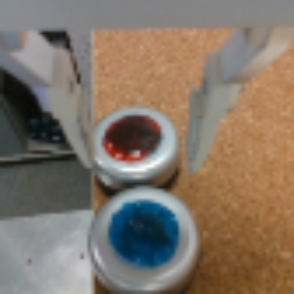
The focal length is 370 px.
Tell me if the blue button is wider than 1.6 centimeters. Answer yes or no.
Answer: Yes.
Where along the depth axis is the red light, counting from the camera (centimeters)? Round it.
Answer: 27
Looking at this photo, what's the depth of the blue button (centimeters)? Round it.
Answer: 22
